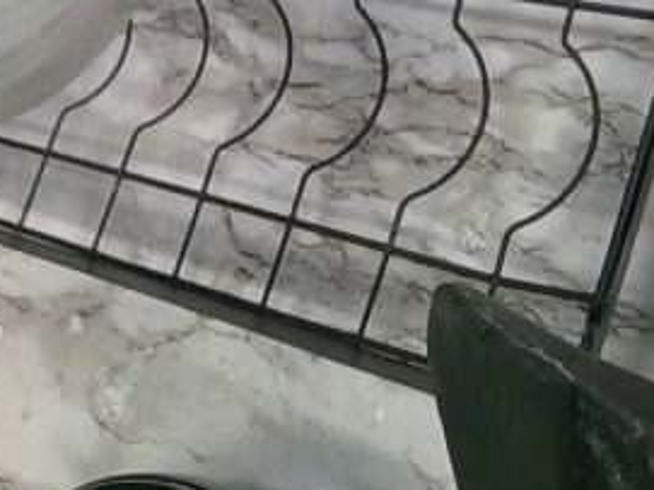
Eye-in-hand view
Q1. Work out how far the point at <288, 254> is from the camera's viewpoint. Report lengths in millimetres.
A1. 358

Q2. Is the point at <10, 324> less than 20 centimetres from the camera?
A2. No

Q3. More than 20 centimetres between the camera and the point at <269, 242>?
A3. Yes

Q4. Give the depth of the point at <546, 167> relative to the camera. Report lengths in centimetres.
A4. 33.4

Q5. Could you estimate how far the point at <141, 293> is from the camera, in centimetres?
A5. 37.4

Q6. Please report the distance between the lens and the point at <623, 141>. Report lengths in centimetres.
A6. 32.8

